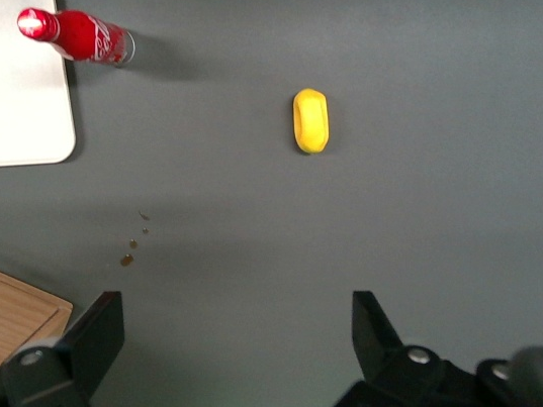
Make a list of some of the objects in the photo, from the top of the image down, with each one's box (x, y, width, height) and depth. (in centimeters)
red bottle: [17, 8, 117, 58]; 38.0 cm
yellow object: [293, 88, 36, 66]; 47.8 cm

